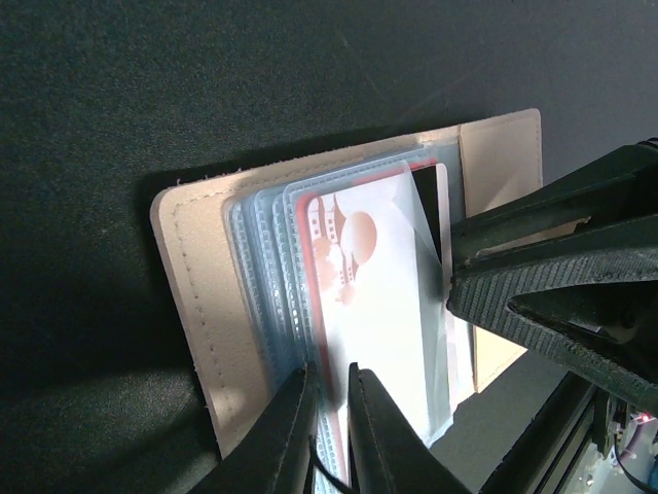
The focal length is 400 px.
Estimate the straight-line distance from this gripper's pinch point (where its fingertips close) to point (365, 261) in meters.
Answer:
0.03

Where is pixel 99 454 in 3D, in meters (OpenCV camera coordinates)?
(-0.043, 0.038, 0.075)

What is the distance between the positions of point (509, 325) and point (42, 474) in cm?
11.2

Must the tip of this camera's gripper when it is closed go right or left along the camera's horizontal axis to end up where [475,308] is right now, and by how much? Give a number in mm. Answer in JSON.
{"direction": "right", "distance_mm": 41}

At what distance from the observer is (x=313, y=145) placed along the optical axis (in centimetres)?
10.2

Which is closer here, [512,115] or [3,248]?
[3,248]

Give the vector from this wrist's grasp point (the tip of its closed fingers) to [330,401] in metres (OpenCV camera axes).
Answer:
(-0.001, 0.003, 0.001)

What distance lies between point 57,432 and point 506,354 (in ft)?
0.51

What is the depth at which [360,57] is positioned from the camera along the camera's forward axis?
11.0 centimetres

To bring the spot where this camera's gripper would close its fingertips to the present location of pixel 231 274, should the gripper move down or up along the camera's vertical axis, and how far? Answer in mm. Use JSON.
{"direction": "up", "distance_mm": 28}

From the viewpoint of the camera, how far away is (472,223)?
0.13 metres

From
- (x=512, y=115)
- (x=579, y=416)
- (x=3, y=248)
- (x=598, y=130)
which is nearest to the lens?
(x=3, y=248)

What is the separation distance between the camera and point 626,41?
286mm

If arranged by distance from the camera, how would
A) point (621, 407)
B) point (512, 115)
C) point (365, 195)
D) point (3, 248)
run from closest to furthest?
point (3, 248), point (365, 195), point (512, 115), point (621, 407)

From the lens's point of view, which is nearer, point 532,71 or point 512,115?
point 512,115

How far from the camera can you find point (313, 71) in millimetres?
99

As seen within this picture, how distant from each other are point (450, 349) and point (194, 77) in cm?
10.6

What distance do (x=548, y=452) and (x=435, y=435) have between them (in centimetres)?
19.0

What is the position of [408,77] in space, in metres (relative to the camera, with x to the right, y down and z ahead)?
(0.024, -0.054, 0.125)

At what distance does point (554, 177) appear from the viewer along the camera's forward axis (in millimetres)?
219

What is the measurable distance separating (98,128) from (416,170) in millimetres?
75

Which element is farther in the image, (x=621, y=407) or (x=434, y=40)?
(x=621, y=407)

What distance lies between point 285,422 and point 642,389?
0.345 feet

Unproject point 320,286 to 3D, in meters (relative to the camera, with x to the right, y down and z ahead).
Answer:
(-0.002, 0.008, 0.090)

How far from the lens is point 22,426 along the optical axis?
66mm

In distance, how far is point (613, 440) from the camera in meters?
0.36

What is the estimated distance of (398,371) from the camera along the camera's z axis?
4.38 inches
